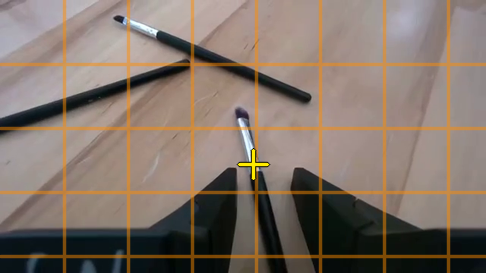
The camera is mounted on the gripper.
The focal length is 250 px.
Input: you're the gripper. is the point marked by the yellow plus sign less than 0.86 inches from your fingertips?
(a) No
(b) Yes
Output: (b)
